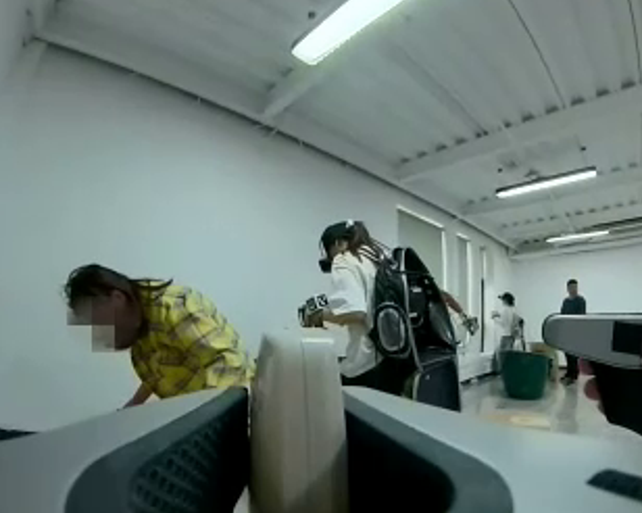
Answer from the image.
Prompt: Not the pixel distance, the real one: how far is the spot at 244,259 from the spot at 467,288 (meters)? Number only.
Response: 4.437

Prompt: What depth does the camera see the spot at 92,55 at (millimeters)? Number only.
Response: 1764

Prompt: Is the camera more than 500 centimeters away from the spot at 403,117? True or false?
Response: false

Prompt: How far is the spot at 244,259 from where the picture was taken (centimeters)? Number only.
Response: 270.7

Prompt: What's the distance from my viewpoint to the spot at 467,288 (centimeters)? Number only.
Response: 557.3

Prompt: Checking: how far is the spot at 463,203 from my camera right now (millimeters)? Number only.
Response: 5224

